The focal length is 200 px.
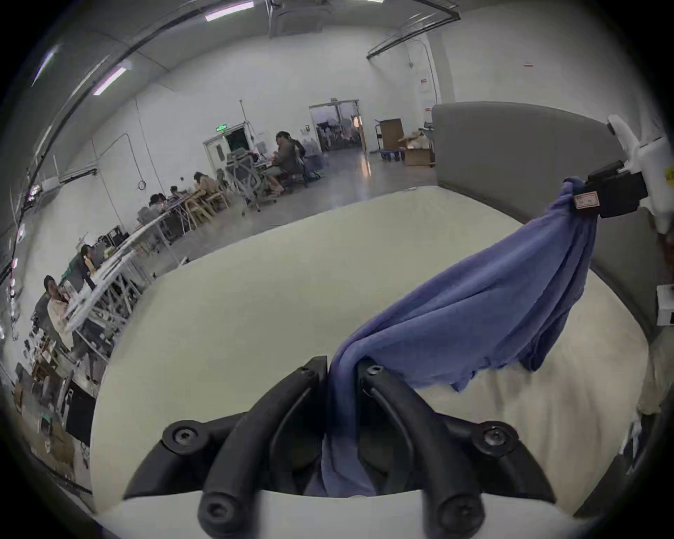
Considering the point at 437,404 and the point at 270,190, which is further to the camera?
the point at 270,190

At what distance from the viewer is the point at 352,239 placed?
29.61 inches

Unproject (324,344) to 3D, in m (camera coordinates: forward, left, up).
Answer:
(0.419, 0.028, -0.163)

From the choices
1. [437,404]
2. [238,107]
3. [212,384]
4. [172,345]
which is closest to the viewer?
[437,404]

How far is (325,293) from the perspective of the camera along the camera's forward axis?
21.59 inches

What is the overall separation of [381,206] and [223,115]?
645.0cm

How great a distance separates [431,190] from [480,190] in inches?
12.18

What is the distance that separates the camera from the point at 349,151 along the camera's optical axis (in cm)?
604.9

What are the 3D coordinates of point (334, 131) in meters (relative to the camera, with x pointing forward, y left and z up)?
(5.523, 0.112, 4.535)

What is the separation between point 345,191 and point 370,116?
15.317 ft

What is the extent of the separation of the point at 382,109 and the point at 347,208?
6.972 m

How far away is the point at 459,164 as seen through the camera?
831 millimetres

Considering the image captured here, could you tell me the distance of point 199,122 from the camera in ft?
12.938

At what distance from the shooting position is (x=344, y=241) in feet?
2.479

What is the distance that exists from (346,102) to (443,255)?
702.9 cm

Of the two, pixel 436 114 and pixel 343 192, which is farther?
pixel 343 192

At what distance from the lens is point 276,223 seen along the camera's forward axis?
257.6 centimetres

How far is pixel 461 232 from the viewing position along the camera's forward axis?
639mm

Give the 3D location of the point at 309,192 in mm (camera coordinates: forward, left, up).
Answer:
(3535, 516, 1461)

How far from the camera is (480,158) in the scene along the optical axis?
26.79 inches

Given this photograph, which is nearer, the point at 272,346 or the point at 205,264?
the point at 272,346

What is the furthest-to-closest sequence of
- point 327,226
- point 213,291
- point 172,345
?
1. point 327,226
2. point 213,291
3. point 172,345

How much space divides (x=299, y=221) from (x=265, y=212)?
7.910ft
